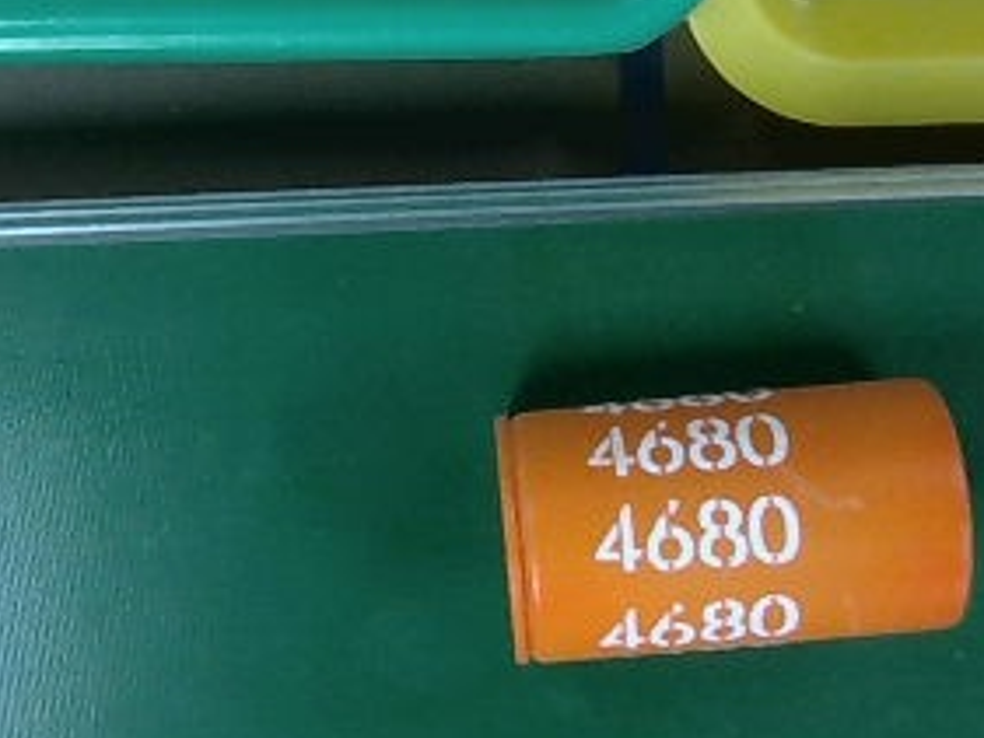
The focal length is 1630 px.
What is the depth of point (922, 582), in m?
0.29
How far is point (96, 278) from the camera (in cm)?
30.4
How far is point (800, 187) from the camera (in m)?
0.31
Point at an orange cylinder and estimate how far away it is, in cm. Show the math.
Position in the image: (730, 519)
Edges: (508, 540), (968, 498)
Size in the image = √((968 - 508)² + (540 - 498)²) = 462 px
Real size ≈ 8.2 cm
Depth = focal length · real size / size in the image = 1630 · 8.2 / 462 = 28.9 cm
